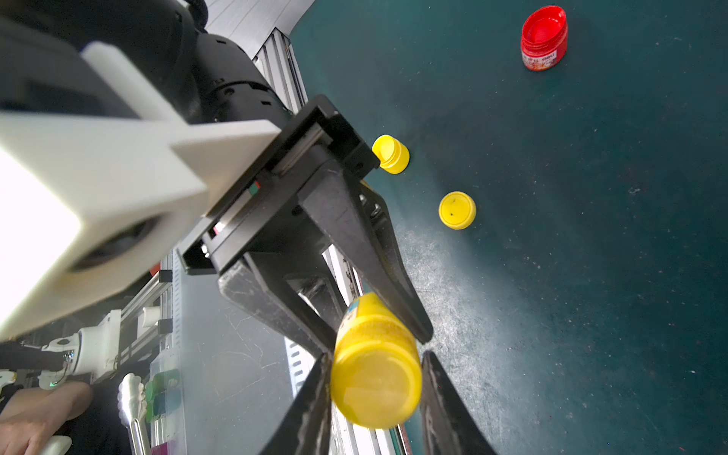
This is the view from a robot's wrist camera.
If I want to set a napkin beside the yellow jar @ (377,370) on the side away from the red jar @ (544,33), which side of the yellow jar @ (377,370) is that in the image, right or left?
A: right B: left

B

In a Cartesian frame with y pointing up over the image, would subtracting the y of the yellow lid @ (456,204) from the y of the yellow jar @ (377,370) give a negative or positive number?
A: negative B: positive

A

Which vertical edge of the frame is not the closest one to the red jar @ (544,33), right or left?
A: right B: left

B

To make the yellow lid as far from the camera as the yellow jar @ (377,370), which way would the yellow lid need to move, away from the camera or toward the camera?
A: away from the camera B: toward the camera

B

If you ran a tape measure from the lens to each object, which of the yellow lid or the yellow jar @ (377,370) would give the smaller reading?
A: the yellow lid B: the yellow jar

B

Zoomed in at the top of this image and scrolling down, which of the red jar @ (544,33) or the yellow lid comes into view first?
A: the yellow lid B: the red jar

B

